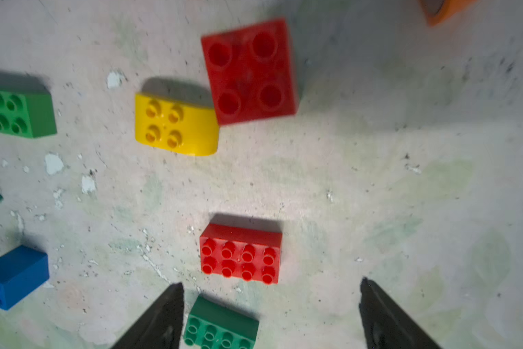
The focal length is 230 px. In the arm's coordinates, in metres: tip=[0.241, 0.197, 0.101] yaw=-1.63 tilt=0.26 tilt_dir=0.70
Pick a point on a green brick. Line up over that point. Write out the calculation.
Green brick: pixel (17, 114)
Going straight down, the gripper lands at: (288, 195)
Offset right in the image ≈ -0.209 m
Offset up in the image ≈ 0.056 m
Image right, in the arm's axes = (cos(yaw), sin(yaw)) = (cos(-1.63), sin(-1.63)) = (-0.059, -0.998)
Image up, in the arm's axes = (-sin(yaw), cos(yaw)) = (0.998, -0.059)
Move = offset right * image right + offset up * image up = -0.209 * (-0.059, -0.998) + 0.056 * (0.998, -0.059) = (0.068, 0.205) m
New position = tip + move = (0.241, 0.197) + (0.068, 0.205) = (0.309, 0.402) m
Length of the move = sqrt(0.068^2 + 0.205^2) = 0.216 m
Lined up to begin with (within 0.02 m)? 0.216 >= 0.02, so no
